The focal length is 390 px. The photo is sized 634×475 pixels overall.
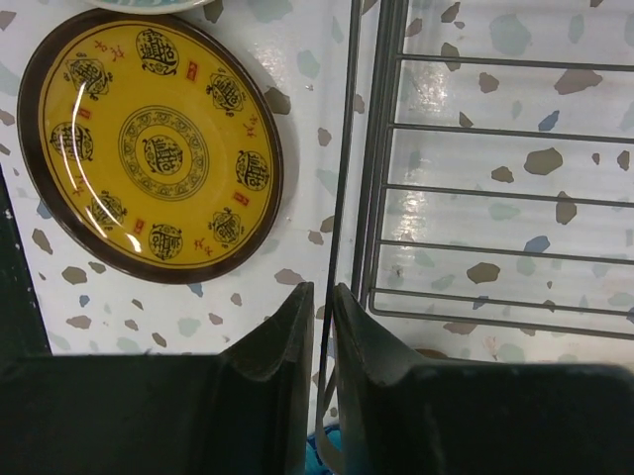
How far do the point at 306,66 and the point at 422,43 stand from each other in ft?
0.193

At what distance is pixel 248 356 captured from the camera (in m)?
0.077

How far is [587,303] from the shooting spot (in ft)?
0.771

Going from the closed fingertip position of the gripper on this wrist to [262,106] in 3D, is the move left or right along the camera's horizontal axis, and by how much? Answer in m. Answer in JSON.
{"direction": "left", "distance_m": 0.030}

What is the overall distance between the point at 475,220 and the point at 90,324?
0.921ft

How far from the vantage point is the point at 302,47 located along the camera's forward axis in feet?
0.647

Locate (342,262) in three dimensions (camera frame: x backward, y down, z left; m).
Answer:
(-0.244, 0.012, -0.011)

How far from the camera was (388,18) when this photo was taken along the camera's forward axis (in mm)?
188

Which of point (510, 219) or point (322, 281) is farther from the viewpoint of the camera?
point (322, 281)

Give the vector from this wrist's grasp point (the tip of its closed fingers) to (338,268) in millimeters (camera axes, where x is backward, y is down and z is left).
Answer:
(-97, -2, -10)

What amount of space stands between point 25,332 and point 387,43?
330 millimetres

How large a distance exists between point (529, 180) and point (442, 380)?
0.688 feet

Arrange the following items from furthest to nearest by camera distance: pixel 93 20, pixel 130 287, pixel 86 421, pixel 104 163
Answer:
pixel 130 287, pixel 104 163, pixel 93 20, pixel 86 421

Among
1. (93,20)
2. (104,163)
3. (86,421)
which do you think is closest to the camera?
(86,421)

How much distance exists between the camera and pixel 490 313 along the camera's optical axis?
0.246 metres

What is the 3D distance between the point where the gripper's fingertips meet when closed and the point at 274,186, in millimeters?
84

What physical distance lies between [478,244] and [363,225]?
69 millimetres

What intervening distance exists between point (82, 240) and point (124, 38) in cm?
12.3

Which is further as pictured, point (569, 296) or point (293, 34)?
point (569, 296)

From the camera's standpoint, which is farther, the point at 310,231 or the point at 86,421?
the point at 310,231

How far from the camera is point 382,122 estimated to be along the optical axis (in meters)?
0.207

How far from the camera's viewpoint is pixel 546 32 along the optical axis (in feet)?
0.597

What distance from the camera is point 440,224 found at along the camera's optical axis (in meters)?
0.226

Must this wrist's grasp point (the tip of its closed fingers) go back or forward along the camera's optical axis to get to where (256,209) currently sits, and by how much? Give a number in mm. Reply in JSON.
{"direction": "forward", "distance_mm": 77}

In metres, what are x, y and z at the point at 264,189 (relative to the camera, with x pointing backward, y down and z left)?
(-0.219, -0.030, 0.034)

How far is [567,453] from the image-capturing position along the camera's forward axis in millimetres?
29

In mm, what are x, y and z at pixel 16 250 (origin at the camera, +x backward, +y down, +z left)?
(-268, 5, 215)
